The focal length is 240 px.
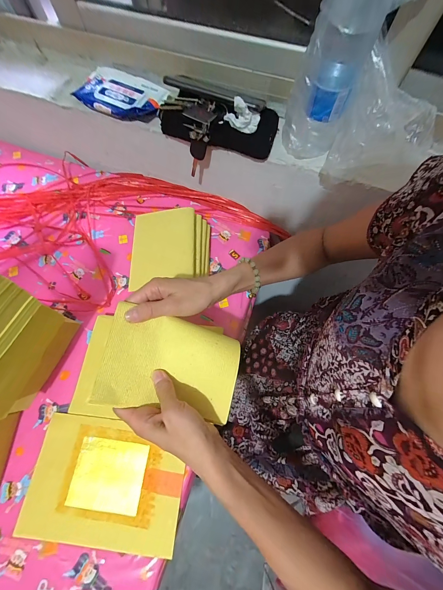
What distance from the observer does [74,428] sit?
0.390 metres

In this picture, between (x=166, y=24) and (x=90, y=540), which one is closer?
(x=90, y=540)

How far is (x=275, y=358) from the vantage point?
18.37 inches

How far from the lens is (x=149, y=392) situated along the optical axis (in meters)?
0.284

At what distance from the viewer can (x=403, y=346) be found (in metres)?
0.195

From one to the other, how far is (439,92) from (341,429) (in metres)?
0.509

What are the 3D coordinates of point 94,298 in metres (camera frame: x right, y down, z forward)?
(-0.248, 0.007, 0.470)

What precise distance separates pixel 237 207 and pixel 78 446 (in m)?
0.532

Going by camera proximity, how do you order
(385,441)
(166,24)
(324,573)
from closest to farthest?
(385,441) → (324,573) → (166,24)

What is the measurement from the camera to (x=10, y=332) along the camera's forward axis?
0.962 ft

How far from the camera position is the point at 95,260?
49.7cm

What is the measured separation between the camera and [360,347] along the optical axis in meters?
0.235

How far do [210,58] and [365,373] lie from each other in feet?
1.756

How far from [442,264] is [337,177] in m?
0.285

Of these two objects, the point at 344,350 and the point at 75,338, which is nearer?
the point at 344,350

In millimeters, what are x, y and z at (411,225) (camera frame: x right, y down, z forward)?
(175, -64, 222)

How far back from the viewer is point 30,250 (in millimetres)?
504

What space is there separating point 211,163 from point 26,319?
407 mm

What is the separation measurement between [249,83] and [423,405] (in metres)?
0.521

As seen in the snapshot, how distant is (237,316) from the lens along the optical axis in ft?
1.514

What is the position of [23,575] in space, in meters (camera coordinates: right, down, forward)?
(-0.268, 0.381, 0.325)

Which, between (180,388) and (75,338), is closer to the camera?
(180,388)

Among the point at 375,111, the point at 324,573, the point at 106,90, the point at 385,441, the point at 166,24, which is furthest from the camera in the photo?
the point at 106,90
